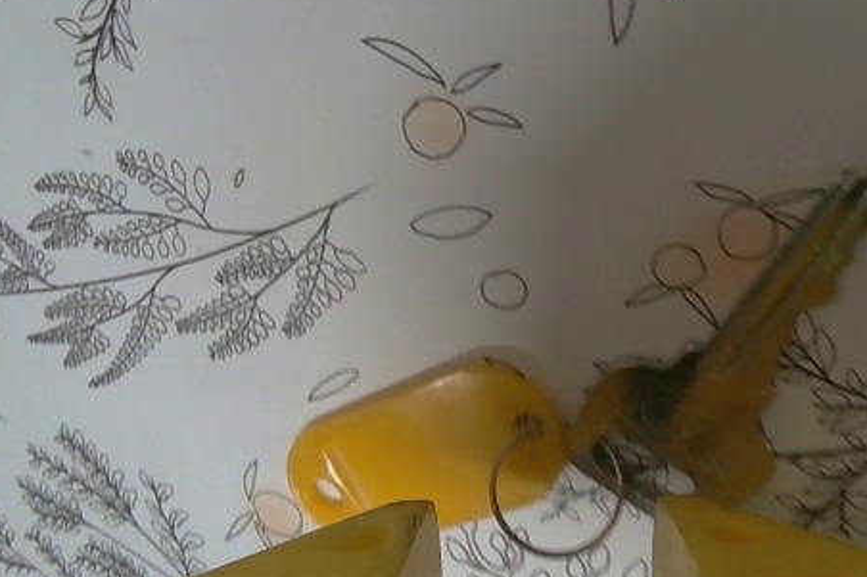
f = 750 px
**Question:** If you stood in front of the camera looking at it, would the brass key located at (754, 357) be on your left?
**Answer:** Yes

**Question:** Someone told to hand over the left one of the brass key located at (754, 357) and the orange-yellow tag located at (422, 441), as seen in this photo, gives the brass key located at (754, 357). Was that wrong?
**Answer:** Yes

